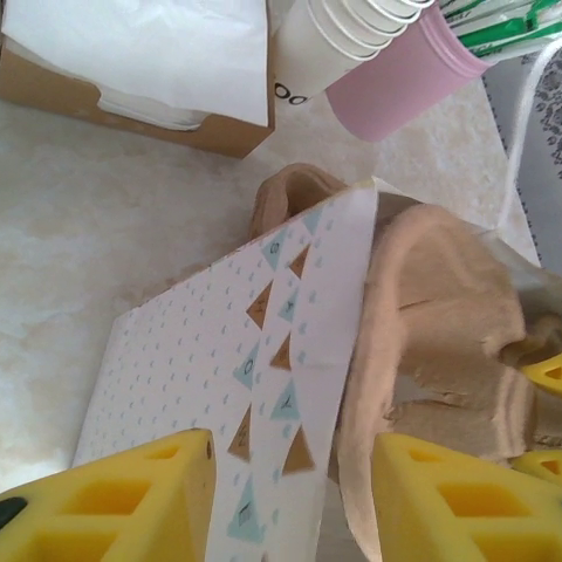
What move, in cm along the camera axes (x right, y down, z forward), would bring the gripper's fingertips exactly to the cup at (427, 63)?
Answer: [13.0, -24.6, 34.4]
